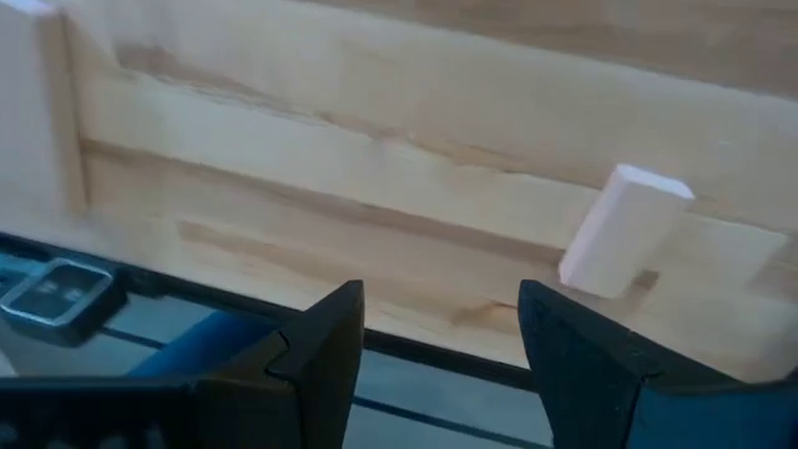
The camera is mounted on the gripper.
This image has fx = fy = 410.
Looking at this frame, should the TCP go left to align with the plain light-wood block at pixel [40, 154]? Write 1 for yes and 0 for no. 1
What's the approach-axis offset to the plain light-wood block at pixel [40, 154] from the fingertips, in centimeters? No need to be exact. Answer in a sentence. The forward offset of the plain light-wood block at pixel [40, 154] from the gripper's fingertips along the gripper's pointing direction is 12 centimeters.
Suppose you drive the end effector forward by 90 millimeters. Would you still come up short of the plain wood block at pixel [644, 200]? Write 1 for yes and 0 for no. 0
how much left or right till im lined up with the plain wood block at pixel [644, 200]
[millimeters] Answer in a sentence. The left/right gap between the gripper fingers and the plain wood block at pixel [644, 200] measures 86 millimeters right.
